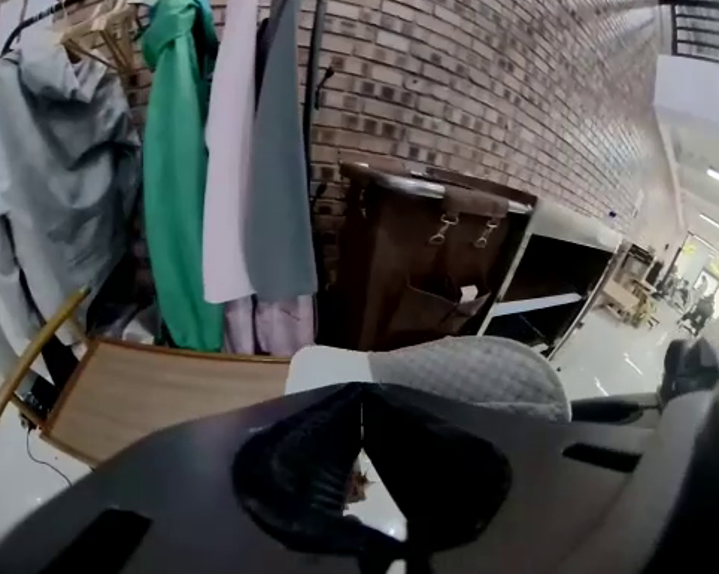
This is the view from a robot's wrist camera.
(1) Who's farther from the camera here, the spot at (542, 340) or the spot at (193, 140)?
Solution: spot at (542, 340)
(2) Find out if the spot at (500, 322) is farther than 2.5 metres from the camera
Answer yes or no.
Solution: No.
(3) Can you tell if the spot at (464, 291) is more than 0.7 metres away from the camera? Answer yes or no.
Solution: No.
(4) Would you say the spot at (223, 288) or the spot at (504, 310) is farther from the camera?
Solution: spot at (504, 310)
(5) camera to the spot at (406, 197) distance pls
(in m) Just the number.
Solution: 0.354
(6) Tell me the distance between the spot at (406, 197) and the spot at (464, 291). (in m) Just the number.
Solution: 0.208
